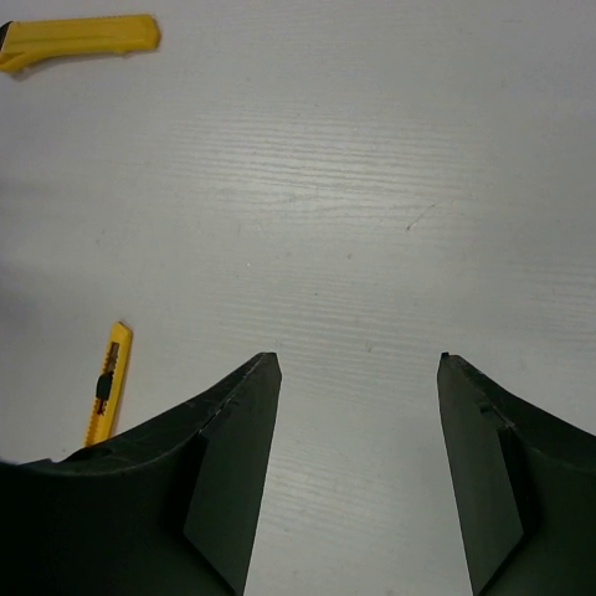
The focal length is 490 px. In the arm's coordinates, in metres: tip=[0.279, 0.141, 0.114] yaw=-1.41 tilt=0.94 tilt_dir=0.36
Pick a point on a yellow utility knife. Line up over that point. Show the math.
Yellow utility knife: pixel (76, 37)
Where the gripper would land: (416, 347)
Offset right in the picture: about -0.221 m
Offset up in the picture: about 0.201 m
Picture right, in the arm's axes = (cos(yaw), sin(yaw)) = (cos(-1.41), sin(-1.41)) = (0.160, -0.987)
Picture up, in the arm's axes = (-sin(yaw), cos(yaw)) = (0.987, 0.160)
Move = offset right * picture right + offset up * picture up = -0.221 * (0.160, -0.987) + 0.201 * (0.987, 0.160) = (0.163, 0.250) m
Goal = tip + move = (0.279, 0.141) + (0.163, 0.250) = (0.442, 0.391) m
Length of the move = sqrt(0.163^2 + 0.250^2) = 0.298 m
Lined up before the move (within 0.02 m)? 0.298 >= 0.02, so no
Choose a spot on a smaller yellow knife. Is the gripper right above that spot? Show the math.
Smaller yellow knife: pixel (107, 395)
Where the gripper would land: (416, 347)
Offset right in the picture: about -0.194 m
Offset up in the picture: about -0.031 m
Picture right, in the arm's axes = (cos(yaw), sin(yaw)) = (cos(-1.41), sin(-1.41)) = (0.160, -0.987)
Picture up, in the arm's axes = (-sin(yaw), cos(yaw)) = (0.987, 0.160)
Move = offset right * picture right + offset up * picture up = -0.194 * (0.160, -0.987) + (-0.031) * (0.987, 0.160) = (-0.062, 0.187) m
Goal = tip + move = (0.279, 0.141) + (-0.062, 0.187) = (0.217, 0.328) m
Length of the move = sqrt((-0.062)^2 + 0.187^2) = 0.197 m
Lined up (within 0.02 m)? 0.197 >= 0.02, so no
